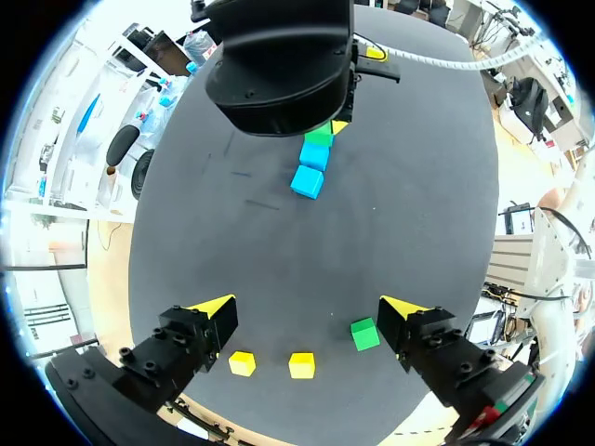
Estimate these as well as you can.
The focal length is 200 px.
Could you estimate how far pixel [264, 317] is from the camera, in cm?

25.9 cm

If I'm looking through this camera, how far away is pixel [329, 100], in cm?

7.2 cm

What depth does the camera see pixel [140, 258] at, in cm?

30.5 cm

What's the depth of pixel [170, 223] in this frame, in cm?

29.4 cm

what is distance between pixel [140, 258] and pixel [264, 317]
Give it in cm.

30.6 cm

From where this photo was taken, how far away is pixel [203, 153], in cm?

29.2 cm

